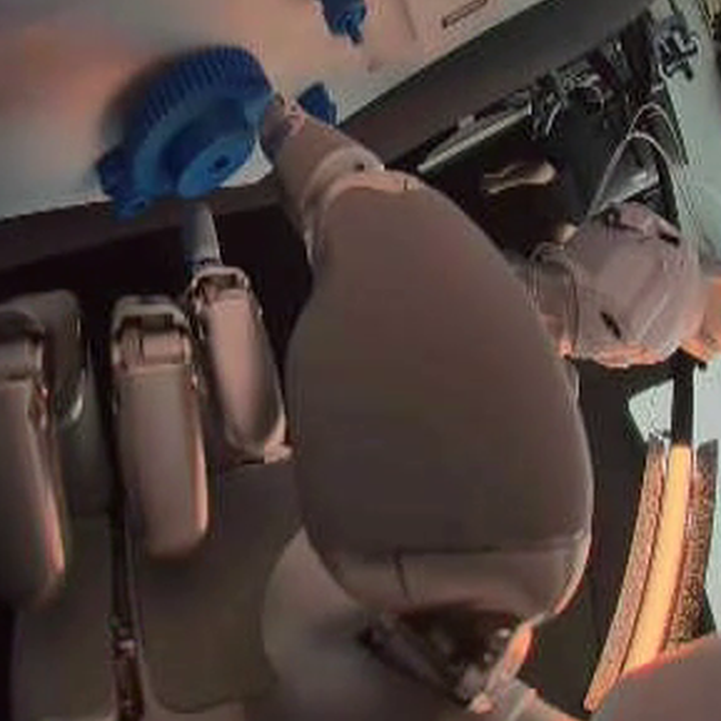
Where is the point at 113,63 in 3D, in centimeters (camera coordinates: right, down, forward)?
(-7.0, -6.7, 6.3)

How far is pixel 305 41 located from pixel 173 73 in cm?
5.9

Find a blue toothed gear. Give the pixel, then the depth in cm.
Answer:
(185, 125), 9.5 cm

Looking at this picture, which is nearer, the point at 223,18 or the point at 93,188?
the point at 223,18

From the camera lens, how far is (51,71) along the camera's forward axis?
0.160ft

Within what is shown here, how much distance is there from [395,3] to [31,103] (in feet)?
0.463

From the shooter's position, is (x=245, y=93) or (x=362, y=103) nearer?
(x=245, y=93)

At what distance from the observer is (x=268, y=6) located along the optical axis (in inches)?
3.15

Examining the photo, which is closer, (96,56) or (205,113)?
(96,56)

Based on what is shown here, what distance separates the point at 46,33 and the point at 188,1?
0.130 feet

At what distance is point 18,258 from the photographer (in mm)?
145

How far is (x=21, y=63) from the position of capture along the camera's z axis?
0.039 m

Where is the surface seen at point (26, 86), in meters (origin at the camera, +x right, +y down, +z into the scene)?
(-0.087, -0.054, 0.046)

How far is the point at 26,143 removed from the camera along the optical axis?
64mm

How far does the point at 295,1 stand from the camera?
0.278 feet

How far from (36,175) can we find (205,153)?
0.074m

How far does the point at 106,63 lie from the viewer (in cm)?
6.1

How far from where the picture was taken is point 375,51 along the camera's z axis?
14.8 cm
